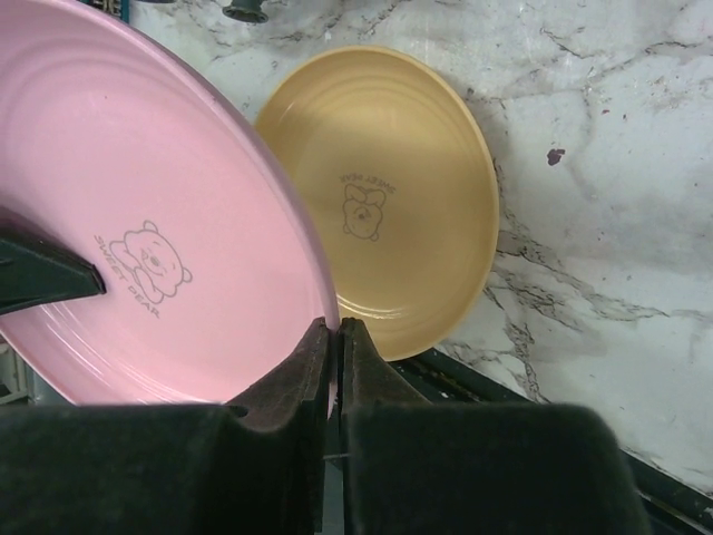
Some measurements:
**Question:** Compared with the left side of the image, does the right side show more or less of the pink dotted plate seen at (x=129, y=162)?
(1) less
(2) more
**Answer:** (1)

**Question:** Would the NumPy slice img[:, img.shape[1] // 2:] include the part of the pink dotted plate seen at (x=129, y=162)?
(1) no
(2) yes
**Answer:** (1)

